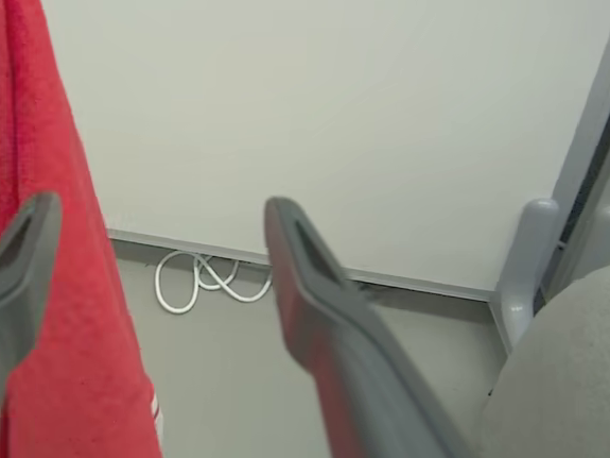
Operator: Find the depth of the point at (264,441). (Unit: inches) Digits only.
Robot: 26.9
Operator: Please tell me the depth of the point at (80,299) as seen from the camera. (Unit: inches) Digits only.
Robot: 5.3
Operator: Of the point at (352,331) and the point at (590,236), which lies nearer to the camera?
Robot: point at (352,331)
Operator: Which is the far one, the point at (523,360) or the point at (177,270)?
Robot: point at (177,270)
Operator: please estimate depth for the point at (160,94)
(Unit: inches) Digits only.
Robot: 28.4
Operator: From the point at (80,299), how far is the point at (352,331)? (Unit: inches) Digits only.
Robot: 3.4
Operator: How far is it from the point at (523,360) over to the point at (264,441)? (Unit: inches) Digits only.
Robot: 12.7
